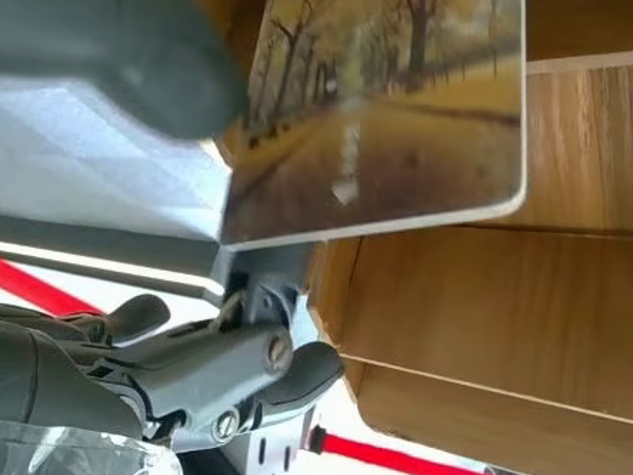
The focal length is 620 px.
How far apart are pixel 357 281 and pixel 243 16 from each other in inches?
3.84

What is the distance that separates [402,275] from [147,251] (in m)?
3.336

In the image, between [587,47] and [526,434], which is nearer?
[587,47]

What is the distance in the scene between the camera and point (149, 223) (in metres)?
3.423

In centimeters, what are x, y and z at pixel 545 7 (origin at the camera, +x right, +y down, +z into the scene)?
(4.0, -4.0, 11.2)

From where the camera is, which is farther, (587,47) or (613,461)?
(613,461)

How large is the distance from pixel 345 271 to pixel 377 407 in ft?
0.158

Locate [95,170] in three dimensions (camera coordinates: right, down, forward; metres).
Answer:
(-1.065, -0.319, 2.832)

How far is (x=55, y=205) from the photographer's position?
3.464 meters

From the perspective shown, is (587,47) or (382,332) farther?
(382,332)

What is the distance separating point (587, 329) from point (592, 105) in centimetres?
6.0

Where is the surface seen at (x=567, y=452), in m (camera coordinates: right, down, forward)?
(0.070, 0.060, 0.188)

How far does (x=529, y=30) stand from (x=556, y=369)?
99 millimetres

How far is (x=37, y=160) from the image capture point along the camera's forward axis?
2.861 meters

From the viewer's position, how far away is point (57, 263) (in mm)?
3474

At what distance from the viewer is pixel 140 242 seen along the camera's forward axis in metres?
3.427

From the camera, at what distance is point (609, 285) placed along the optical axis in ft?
0.589

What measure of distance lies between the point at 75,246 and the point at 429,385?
3.594m

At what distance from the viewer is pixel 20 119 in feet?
8.029

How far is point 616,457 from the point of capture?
0.182 meters

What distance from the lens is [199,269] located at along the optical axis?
3.290 metres
